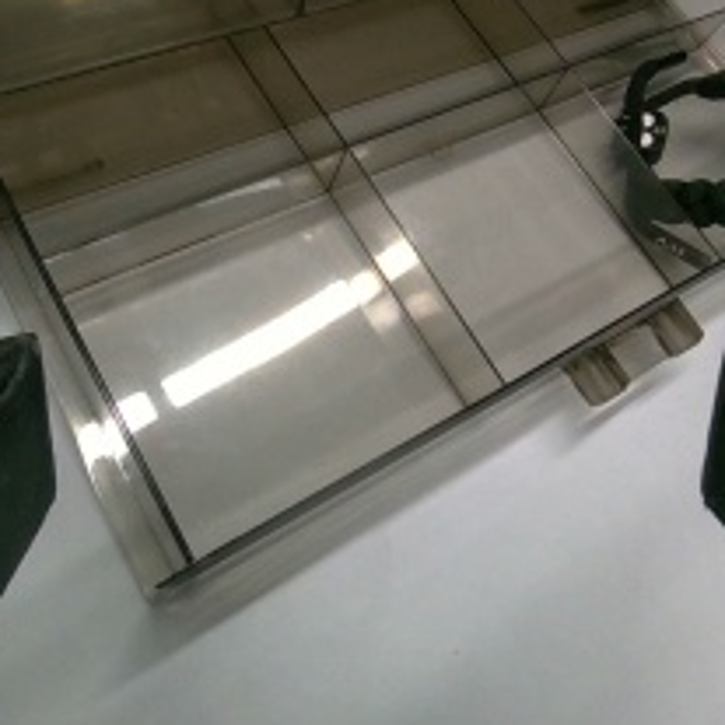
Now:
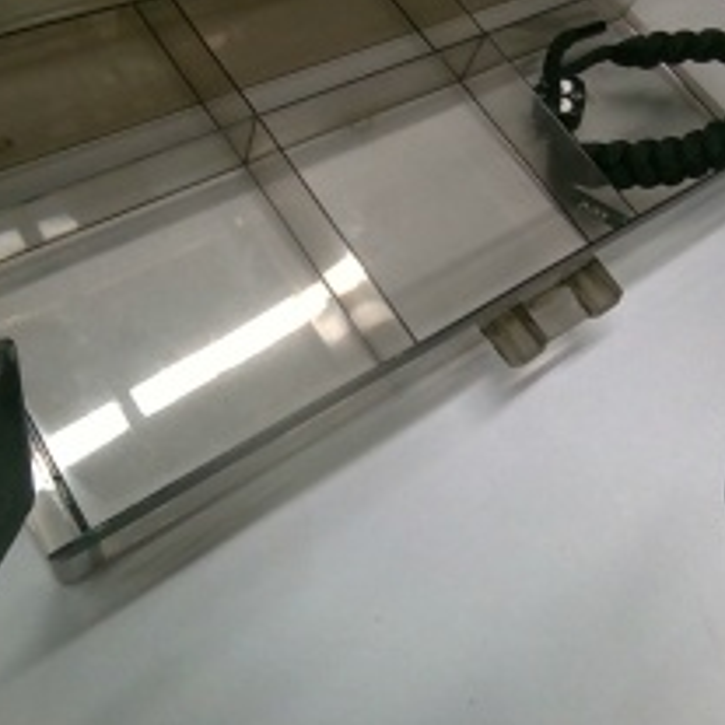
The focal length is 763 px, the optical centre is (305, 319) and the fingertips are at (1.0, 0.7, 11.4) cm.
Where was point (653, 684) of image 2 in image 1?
out of view
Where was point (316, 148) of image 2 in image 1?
[397, 176]
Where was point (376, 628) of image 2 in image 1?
[454, 661]
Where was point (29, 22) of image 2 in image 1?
[133, 54]
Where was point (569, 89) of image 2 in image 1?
[650, 123]
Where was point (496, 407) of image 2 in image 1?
[572, 442]
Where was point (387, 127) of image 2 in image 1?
[466, 156]
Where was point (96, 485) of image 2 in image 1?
[198, 517]
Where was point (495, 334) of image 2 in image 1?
[576, 372]
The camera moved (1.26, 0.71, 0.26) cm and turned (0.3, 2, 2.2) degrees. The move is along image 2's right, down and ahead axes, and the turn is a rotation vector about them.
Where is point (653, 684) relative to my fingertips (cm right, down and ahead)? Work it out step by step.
Match in image 1: out of view, so can't triangulate
Estimated depth ≈ 15.1 cm
Right of the camera = (x - centre x) × depth / focal length = (653 - 305) × 15.1 / 763 = 6.9 cm
Down from the camera = (y - centre y) × depth / focal length = (684 - 319) × 15.1 / 763 = 7.2 cm
From the fingertips = (right, down, depth) - fingertips = (6.9, 7.2, 15.1) - (1.0, 0.7, 11.4) = (5.9, 6.5, 3.7) cm
If I closed now, would that point be between the fingertips? no
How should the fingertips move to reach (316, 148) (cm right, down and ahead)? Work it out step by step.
Match in image 1: (397, 176)
Lens distortion: small
With the camera's turn undone = (397, 176) rotated by (-0.3, -2, -2.2) degrees = (365, 178)
Shift in x = 365 - 316 = 49 px
Pixels from centre = 365 - 305 = 60 px
Depth = (focal length × move right - pixels from centre × move ahead) / shift = (763 × 1.26 - 60 × 0.26) / 49 = (961.38 - 15.6) / 49 = 945.78 / 49 = 19.3 cm
Right of the camera = (x - centre x) × depth / focal length = (316 - 305) × 19.3 / 763 = 0.3 cm
Down from the camera = (y - centre y) × depth / focal length = (148 - 319) × 19.3 / 763 = -4.3 cm
From the fingertips = (right, down, depth) - fingertips = (0.3, -4.3, 19.3) - (1.0, 0.7, 11.4) = (-0.7, -5.0, 7.9) cm
If I closed now, would that point be between the fingertips? no
